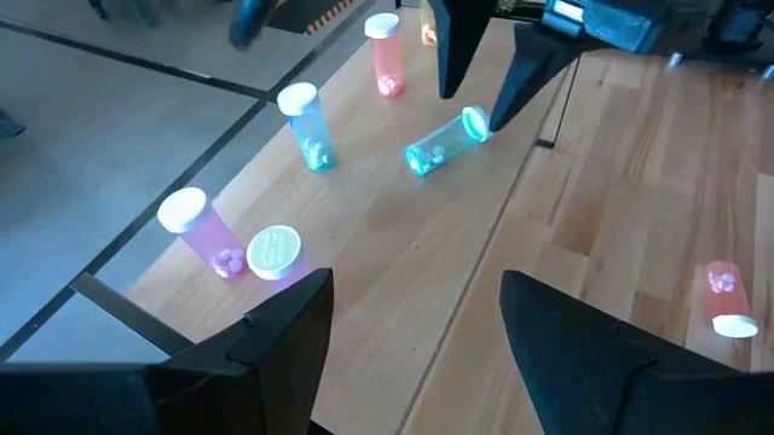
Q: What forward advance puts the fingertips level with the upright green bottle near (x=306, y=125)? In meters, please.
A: 0.173 m from the fingertips.
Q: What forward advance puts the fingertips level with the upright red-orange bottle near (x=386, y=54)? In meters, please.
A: 0.241 m from the fingertips.
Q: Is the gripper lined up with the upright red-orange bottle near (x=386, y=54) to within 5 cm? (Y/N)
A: N
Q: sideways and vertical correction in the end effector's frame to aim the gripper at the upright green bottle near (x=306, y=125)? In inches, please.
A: Aligning the claw with the upright green bottle near (x=306, y=125) in the gripper's own frame takes 2.6 in left and 1.0 in up.
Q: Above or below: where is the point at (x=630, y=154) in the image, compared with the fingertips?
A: The point at (x=630, y=154) appears above the fingertips in the image.
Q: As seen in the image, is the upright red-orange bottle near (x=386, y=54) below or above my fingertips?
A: In the image, the upright red-orange bottle near (x=386, y=54) is above the fingertips.
